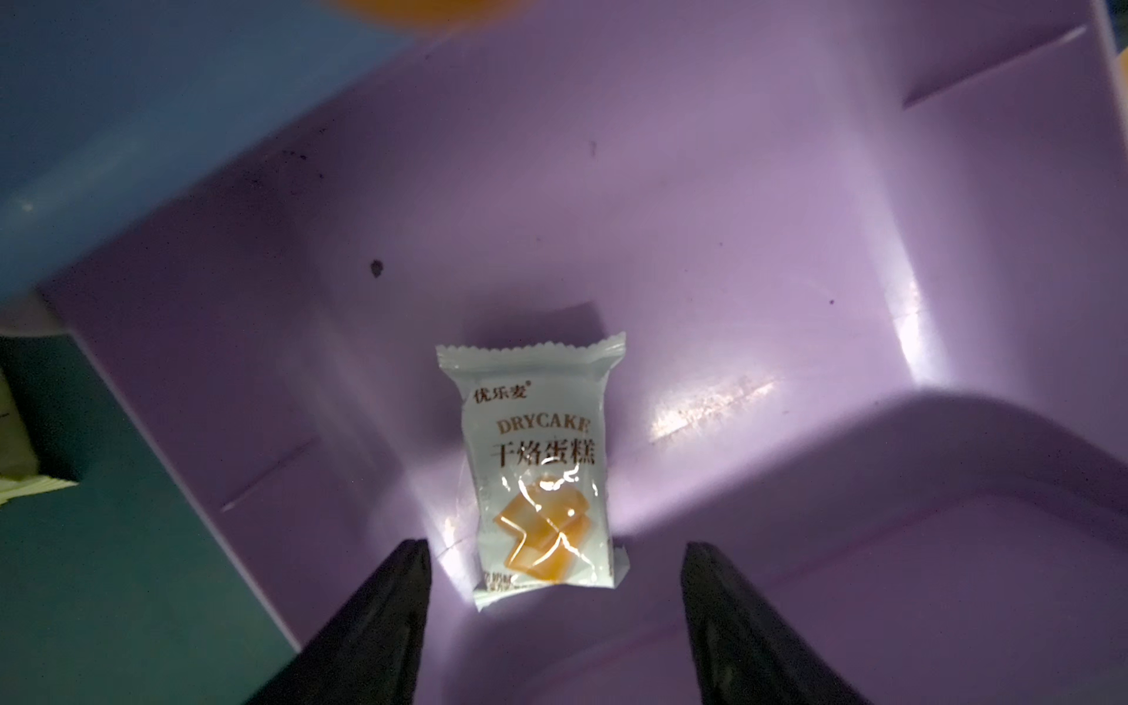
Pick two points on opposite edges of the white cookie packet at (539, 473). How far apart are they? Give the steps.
Physical span ≈ 6.9 cm
Endpoints: (531, 347), (547, 585)
Apparent span = √((547 - 531)² + (585 - 347)²) = 239 px
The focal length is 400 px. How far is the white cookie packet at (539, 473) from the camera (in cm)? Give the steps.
Distance from the camera = focal length · physical span / apparent span = 400 · 6.9 / 239 = 11.5 cm
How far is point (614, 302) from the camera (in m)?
0.122
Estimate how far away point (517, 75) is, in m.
0.111
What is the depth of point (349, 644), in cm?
6.5
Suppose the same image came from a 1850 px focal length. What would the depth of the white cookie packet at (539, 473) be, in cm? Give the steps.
Distance from the camera = focal length · physical span / apparent span = 1850 · 6.9 / 239 = 53.4 cm
